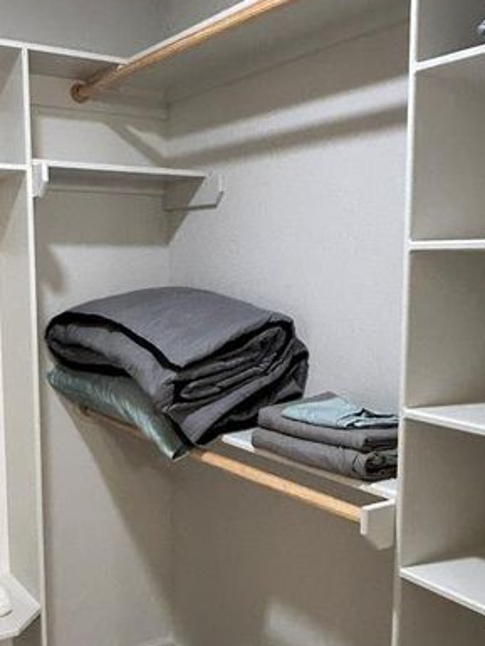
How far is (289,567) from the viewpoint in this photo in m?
2.30

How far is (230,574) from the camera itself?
101 inches

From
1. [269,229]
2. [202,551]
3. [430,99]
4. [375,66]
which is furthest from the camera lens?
[202,551]

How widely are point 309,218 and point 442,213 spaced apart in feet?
2.19

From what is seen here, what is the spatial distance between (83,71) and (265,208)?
2.48ft

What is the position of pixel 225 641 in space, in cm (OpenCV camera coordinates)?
(-6, 107, 262)

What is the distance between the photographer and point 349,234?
204 cm

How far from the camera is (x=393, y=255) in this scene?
1.92 meters

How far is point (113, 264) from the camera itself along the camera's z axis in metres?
2.73

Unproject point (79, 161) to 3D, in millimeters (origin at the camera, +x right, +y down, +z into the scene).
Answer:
(-543, -536, 2653)

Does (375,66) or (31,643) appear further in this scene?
(31,643)

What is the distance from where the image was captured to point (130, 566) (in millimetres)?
2844

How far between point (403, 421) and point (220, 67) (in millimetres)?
1349

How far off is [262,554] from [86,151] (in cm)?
143

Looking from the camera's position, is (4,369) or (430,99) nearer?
(430,99)

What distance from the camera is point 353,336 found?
6.71 ft

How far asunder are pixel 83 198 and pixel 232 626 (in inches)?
59.2

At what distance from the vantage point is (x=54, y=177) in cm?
250

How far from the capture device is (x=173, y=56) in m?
2.14

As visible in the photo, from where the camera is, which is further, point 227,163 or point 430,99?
point 227,163

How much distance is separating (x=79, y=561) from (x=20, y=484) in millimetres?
441

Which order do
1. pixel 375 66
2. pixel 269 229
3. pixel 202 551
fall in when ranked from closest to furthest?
pixel 375 66, pixel 269 229, pixel 202 551

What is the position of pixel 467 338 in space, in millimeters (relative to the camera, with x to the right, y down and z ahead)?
(450, 31, 1606)
